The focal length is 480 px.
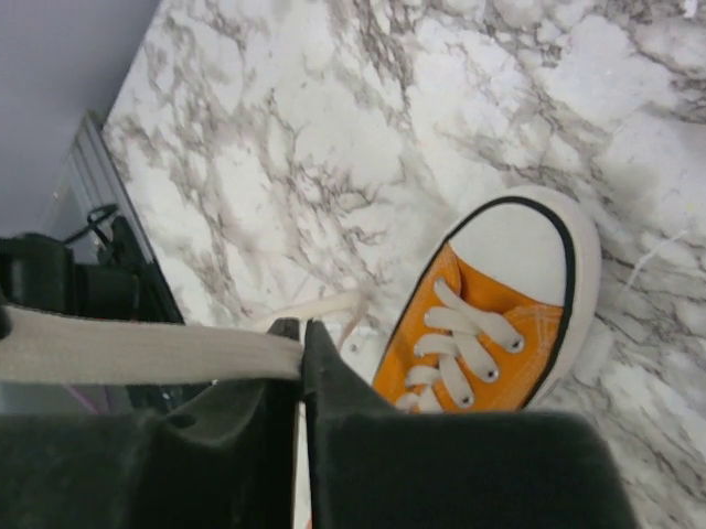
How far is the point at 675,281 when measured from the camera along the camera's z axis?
0.22 metres

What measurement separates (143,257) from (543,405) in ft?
1.38

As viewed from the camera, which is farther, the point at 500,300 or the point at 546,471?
the point at 500,300

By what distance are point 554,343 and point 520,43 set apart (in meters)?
0.17

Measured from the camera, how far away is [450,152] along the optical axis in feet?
0.96

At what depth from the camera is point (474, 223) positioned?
23.8cm

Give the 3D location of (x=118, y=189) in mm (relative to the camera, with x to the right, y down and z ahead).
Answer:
(-282, -91, 556)

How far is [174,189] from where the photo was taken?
48.1cm

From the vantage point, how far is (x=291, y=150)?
0.38 m

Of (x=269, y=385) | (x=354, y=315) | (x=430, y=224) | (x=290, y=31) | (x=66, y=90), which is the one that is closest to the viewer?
(x=269, y=385)

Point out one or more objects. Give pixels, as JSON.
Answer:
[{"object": "flat white lace", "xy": [125, 351]}]

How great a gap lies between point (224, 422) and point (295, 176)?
318 millimetres

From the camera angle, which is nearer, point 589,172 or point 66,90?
point 589,172

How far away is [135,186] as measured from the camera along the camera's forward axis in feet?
1.75

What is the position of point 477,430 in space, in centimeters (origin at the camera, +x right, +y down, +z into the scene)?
(0.8, 1.1, 3.3)

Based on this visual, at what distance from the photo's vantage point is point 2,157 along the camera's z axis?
1.982 ft

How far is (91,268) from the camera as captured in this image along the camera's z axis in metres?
0.46

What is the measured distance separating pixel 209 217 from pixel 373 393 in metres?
0.39
